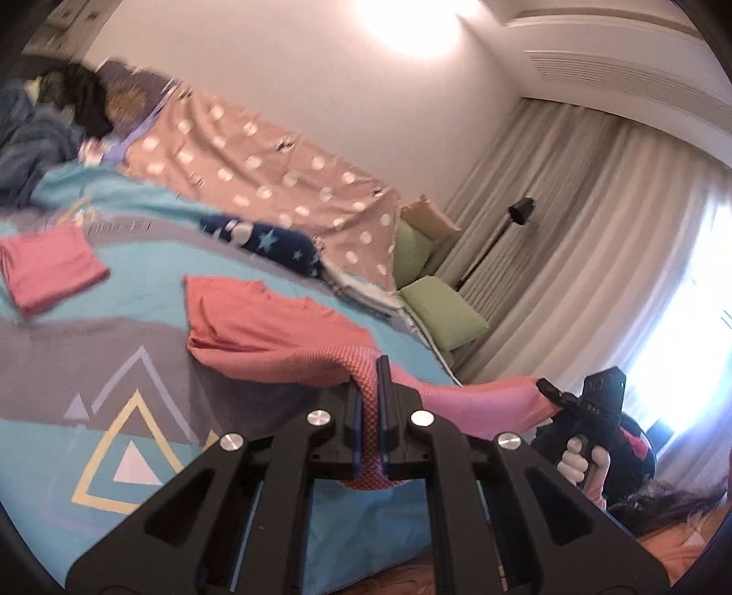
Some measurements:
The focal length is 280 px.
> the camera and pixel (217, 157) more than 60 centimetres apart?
yes
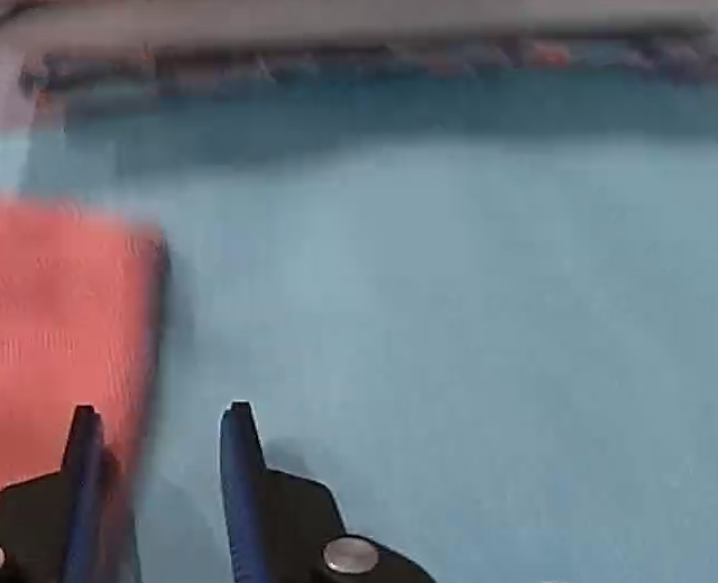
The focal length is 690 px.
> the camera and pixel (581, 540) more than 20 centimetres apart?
no
